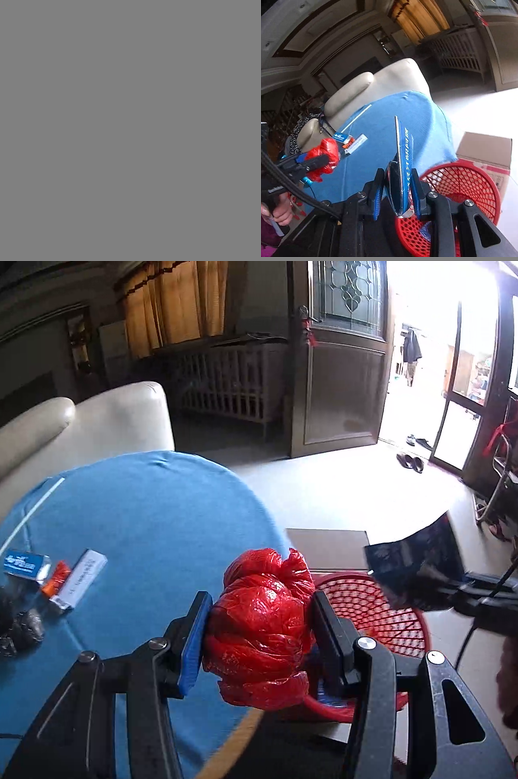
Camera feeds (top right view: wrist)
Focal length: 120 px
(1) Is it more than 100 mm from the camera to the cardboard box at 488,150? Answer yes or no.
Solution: Yes
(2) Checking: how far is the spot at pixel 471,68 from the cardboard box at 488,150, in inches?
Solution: ~67.3 in
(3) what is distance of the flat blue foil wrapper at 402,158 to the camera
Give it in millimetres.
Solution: ~101 mm
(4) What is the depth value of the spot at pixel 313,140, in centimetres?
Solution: ~104.7 cm
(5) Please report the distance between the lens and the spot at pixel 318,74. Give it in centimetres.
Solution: ~397.6 cm
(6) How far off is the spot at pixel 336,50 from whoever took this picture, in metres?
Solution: ~3.654 m
